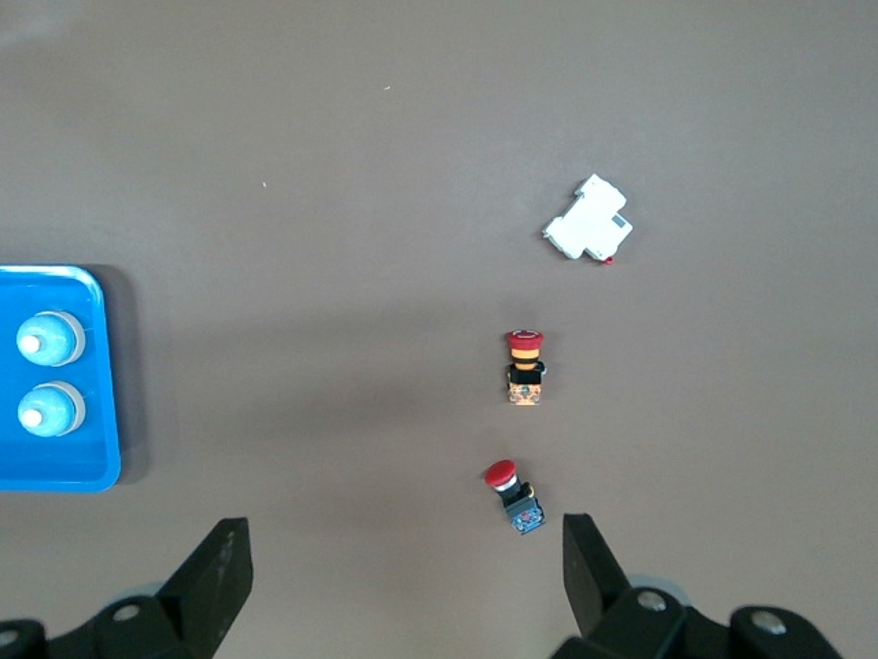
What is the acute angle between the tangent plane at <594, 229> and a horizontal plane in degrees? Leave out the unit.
2
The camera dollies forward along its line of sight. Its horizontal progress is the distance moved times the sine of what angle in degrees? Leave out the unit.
10
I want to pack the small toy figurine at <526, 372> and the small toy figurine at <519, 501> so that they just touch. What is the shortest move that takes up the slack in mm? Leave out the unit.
69
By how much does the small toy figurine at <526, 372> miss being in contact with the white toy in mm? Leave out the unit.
84
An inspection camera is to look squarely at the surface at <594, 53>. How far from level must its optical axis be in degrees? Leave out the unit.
90
